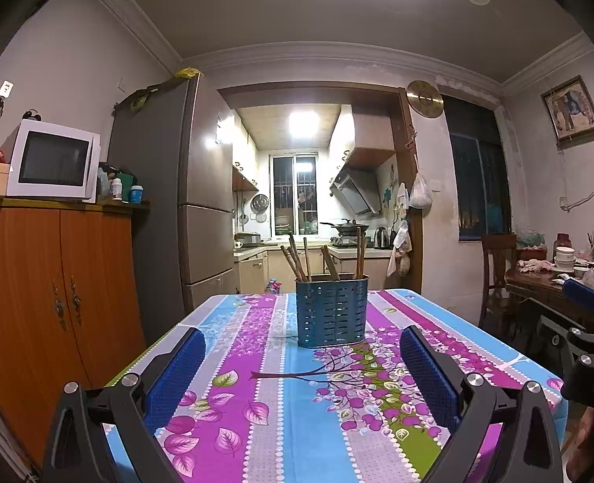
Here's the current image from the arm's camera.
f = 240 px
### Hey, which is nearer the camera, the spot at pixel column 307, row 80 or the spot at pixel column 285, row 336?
It looks like the spot at pixel column 285, row 336 is nearer.

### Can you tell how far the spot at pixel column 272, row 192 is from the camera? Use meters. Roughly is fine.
About 3.9 m from the camera.

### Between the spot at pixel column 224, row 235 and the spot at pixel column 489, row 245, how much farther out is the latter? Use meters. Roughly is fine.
0.2 m behind.

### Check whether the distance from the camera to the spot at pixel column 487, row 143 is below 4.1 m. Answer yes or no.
Yes.

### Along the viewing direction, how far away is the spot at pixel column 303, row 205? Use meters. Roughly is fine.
Approximately 3.9 m.

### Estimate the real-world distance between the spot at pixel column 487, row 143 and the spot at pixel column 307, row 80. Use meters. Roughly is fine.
Roughly 1.8 m in a straight line.

